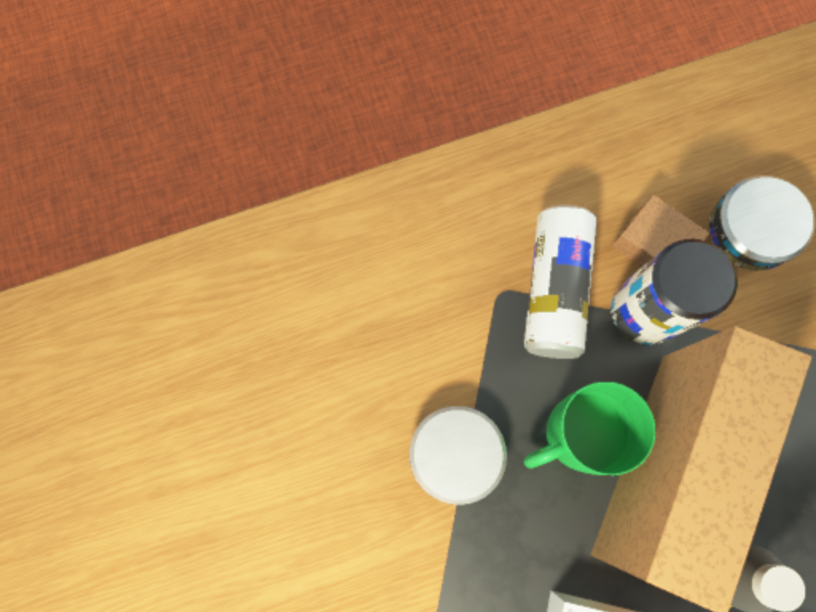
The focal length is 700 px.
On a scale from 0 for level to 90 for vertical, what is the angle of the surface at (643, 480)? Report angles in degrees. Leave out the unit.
90
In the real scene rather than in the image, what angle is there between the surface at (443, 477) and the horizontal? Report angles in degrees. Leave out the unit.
0
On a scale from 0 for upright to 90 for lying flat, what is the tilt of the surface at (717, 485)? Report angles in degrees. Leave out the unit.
90
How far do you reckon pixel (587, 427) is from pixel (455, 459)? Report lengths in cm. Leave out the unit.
12.8
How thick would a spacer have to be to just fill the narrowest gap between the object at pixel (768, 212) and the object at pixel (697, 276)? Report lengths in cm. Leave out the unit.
6.0
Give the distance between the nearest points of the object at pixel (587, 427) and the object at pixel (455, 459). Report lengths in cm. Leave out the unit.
1.5
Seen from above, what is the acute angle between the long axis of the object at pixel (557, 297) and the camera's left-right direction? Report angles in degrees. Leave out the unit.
82
